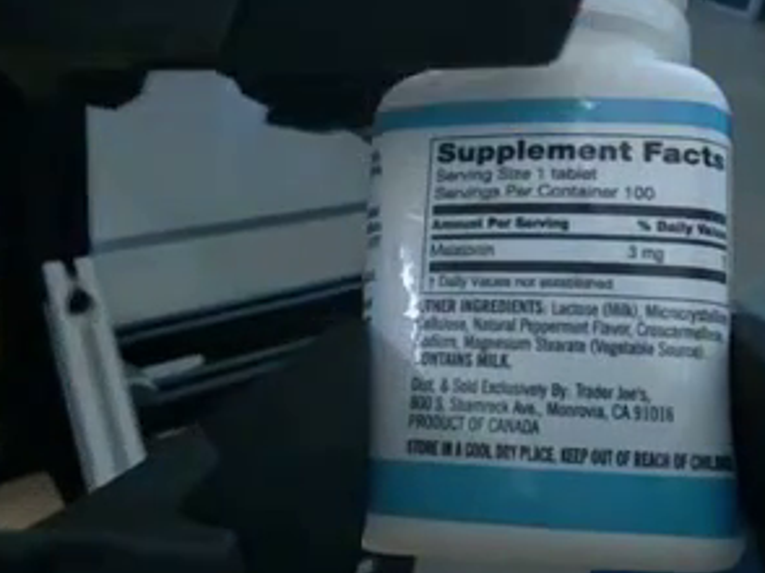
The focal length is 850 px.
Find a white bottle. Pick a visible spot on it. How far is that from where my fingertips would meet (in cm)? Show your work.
Where the fingertips would meet: pixel (551, 360), depth ≈ 11.0 cm
White bottle: pixel (550, 209), depth ≈ 10.1 cm
Forward = object depth - fingertip depth = 10.1 - 11.0 = -0.9 cm
Right of the fingertips ≈ -0.1 cm
Down from the fingertips ≈ -1.9 cm
Total distance = √(forward² + right² + down²) = √((-0.9)² + (-0.1)² + (-1.9)²) = 2.1 cm
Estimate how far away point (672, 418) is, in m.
0.095
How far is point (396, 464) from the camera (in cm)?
9.8
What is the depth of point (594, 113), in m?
0.102
